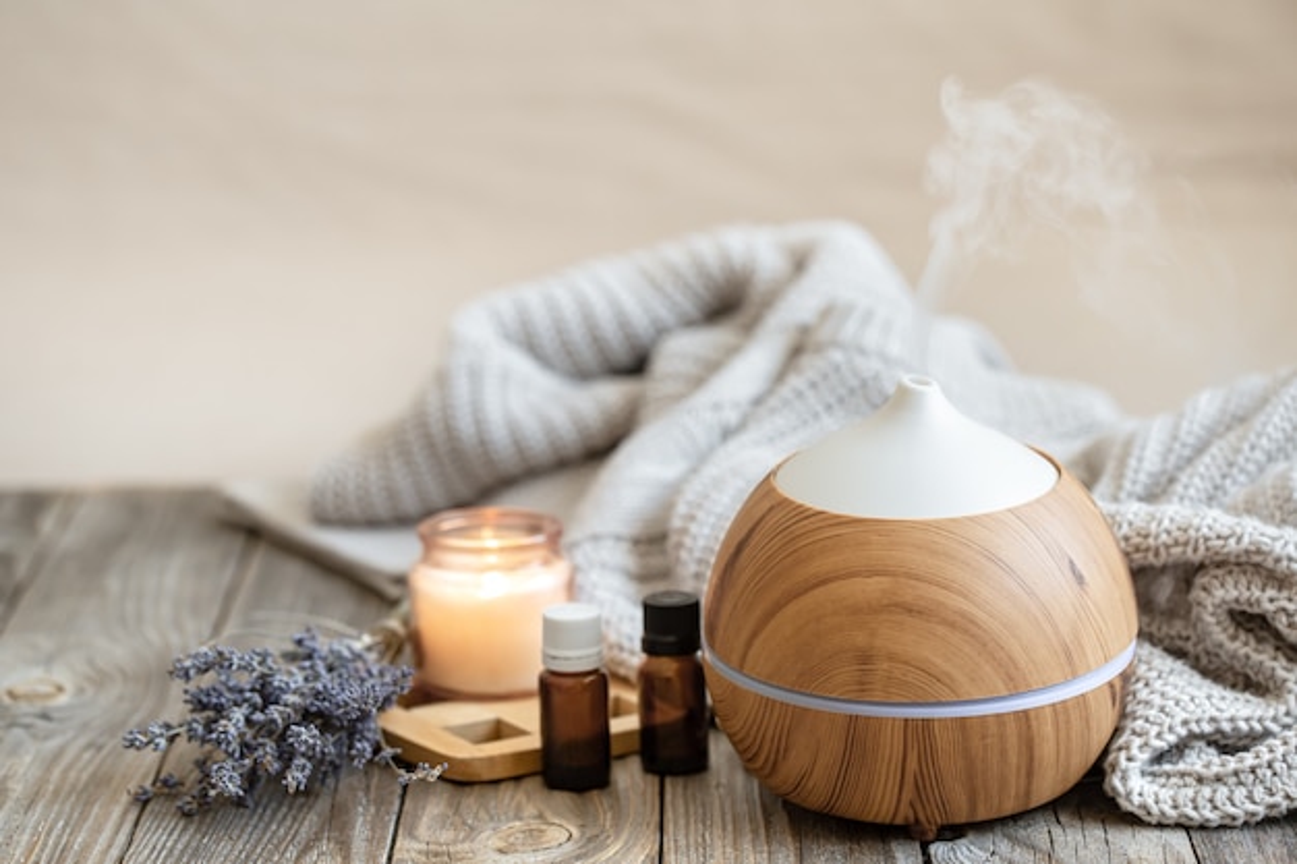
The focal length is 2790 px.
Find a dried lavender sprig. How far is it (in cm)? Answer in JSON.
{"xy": [280, 717], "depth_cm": 110.5}
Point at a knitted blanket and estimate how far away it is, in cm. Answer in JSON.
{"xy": [809, 373], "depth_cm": 130.7}
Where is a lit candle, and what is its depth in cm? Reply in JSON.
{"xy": [485, 599], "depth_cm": 120.2}
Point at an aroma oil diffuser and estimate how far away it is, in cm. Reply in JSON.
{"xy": [918, 622], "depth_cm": 102.2}
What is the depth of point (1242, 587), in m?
1.09
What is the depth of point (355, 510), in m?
1.47
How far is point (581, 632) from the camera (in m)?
1.11
